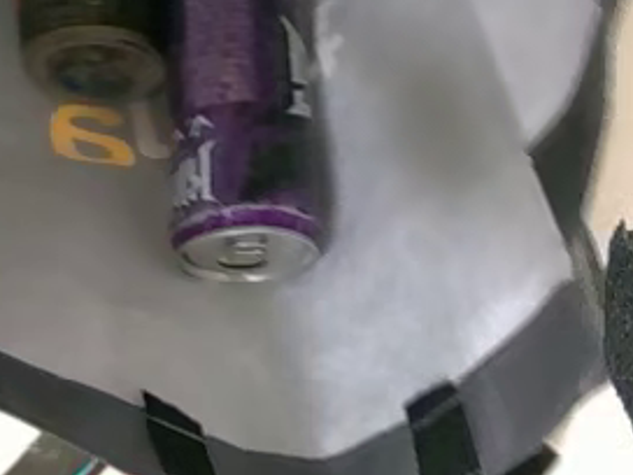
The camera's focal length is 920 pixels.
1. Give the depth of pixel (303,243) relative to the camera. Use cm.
34.4 cm or so.
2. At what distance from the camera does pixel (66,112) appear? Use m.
It's 0.384 m away.
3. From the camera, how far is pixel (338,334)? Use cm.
35.6 cm from the camera.
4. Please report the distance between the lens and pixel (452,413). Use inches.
It's roughly 12.0 in from the lens.
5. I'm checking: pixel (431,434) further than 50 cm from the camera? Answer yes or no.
No
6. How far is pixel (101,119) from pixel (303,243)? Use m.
About 0.109 m, straight-line.
